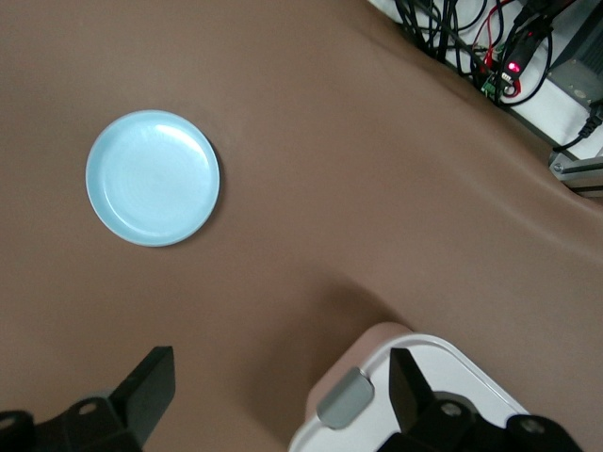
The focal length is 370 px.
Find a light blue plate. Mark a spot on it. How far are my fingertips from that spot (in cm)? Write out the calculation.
Where the fingertips would meet: at (281, 368), depth ≈ 16.4 cm
Light blue plate: at (152, 169), depth ≈ 51.4 cm
Forward = object depth − fingertip depth = 51.4 − 16.4 = 35.0 cm
Right of the fingertips ≈ -20.5 cm
Down from the fingertips ≈ -14.8 cm
Total distance = √(forward² + right² + down²) = √(35.0² + (-20.5)² + (-14.8)²) = 43.2 cm
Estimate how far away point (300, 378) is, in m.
0.537
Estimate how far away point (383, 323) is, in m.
0.512
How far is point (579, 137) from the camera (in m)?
0.522
